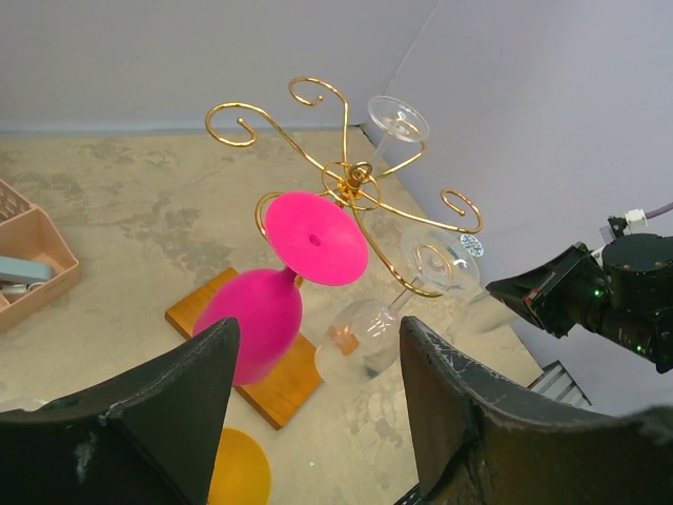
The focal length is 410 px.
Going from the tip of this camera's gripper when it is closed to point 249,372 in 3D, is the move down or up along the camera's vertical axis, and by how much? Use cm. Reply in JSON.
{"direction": "down", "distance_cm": 6.9}

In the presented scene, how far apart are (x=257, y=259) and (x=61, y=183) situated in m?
0.303

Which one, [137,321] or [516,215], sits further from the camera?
[516,215]

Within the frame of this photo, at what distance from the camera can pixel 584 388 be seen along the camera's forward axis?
80.3cm

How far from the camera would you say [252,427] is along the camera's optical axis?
20.07 inches

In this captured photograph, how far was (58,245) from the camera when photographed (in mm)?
485

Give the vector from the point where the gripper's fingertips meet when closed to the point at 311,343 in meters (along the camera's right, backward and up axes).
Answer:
(-0.037, -0.469, -0.107)

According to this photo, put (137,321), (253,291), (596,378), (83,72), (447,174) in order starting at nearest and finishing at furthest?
(253,291) → (137,321) → (83,72) → (596,378) → (447,174)

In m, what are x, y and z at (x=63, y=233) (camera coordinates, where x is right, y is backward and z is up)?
(-0.378, -0.549, 0.031)

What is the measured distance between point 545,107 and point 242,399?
2.375 feet

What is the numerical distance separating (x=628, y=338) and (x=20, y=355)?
2.083 ft

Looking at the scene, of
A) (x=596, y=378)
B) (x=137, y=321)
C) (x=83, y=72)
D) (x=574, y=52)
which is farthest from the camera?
(x=596, y=378)

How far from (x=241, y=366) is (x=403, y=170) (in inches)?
31.85

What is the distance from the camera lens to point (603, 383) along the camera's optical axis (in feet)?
2.539

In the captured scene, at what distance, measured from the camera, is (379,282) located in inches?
29.76

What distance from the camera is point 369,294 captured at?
2.392 ft

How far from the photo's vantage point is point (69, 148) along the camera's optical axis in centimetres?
63.2

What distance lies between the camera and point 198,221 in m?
0.659

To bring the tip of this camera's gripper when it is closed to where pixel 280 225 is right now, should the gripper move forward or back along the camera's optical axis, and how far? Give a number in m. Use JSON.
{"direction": "forward", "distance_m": 0.107}

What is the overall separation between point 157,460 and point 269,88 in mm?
847

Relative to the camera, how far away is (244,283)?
31.1 cm

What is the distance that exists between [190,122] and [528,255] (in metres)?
0.725

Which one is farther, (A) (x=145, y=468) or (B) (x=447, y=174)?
(B) (x=447, y=174)

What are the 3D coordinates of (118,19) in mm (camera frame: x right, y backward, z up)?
(-319, -576, 337)

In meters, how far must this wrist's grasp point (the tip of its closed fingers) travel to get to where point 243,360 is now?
0.188

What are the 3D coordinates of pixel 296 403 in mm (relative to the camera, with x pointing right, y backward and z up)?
(-60, -532, -192)

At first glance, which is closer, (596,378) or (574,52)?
(574,52)
